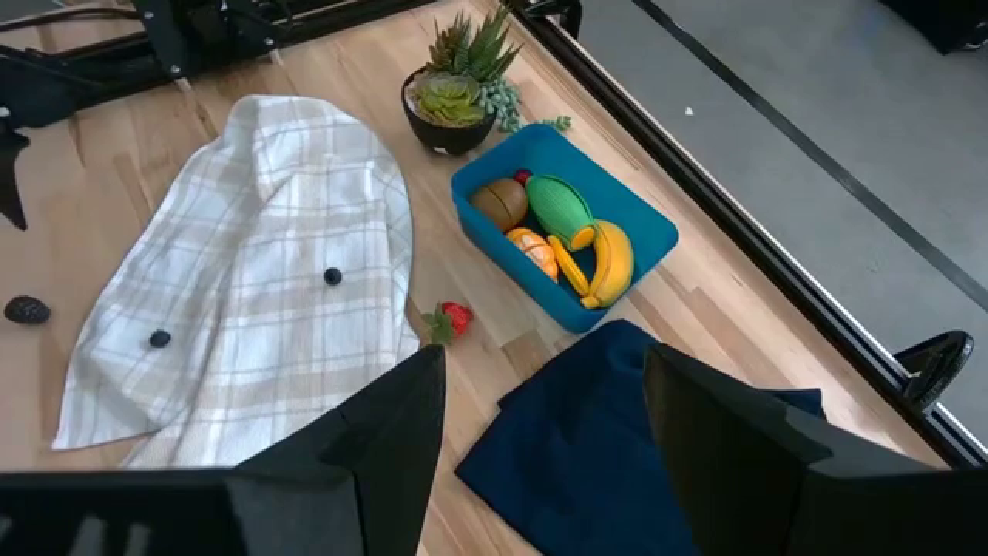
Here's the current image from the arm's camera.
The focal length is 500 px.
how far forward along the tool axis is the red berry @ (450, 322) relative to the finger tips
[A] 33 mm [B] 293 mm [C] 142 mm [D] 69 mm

B

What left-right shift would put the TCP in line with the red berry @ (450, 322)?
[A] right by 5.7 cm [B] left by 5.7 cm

B

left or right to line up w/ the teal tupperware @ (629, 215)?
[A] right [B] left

A

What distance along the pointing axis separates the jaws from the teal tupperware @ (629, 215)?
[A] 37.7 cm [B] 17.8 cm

A

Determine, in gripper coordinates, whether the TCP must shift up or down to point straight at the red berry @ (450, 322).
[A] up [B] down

B

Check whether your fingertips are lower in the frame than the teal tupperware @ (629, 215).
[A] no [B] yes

B

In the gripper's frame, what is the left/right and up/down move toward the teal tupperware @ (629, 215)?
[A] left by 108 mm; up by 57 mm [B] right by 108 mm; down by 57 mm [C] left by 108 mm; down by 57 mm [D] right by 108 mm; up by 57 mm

B

